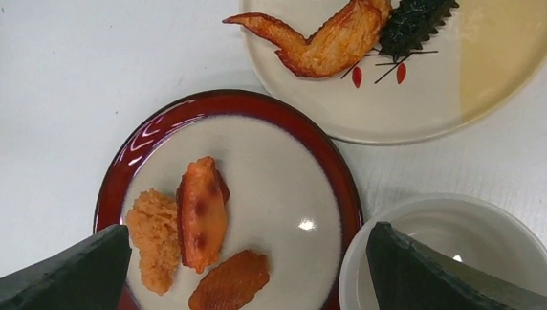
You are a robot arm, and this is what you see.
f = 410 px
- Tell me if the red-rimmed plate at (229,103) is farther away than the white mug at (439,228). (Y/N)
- Y
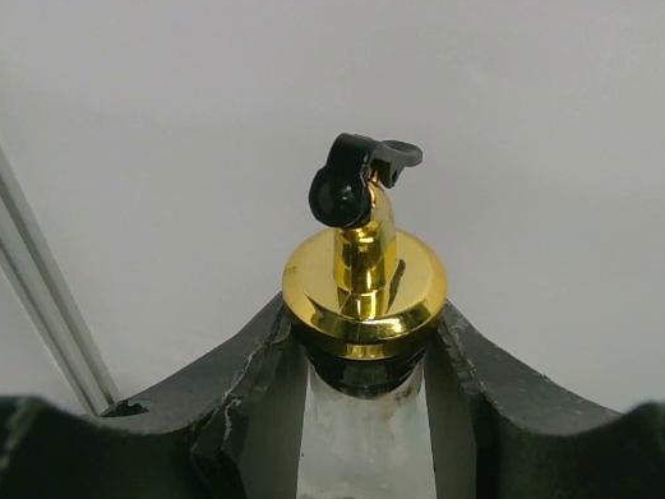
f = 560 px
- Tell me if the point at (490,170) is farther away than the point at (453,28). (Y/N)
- Y
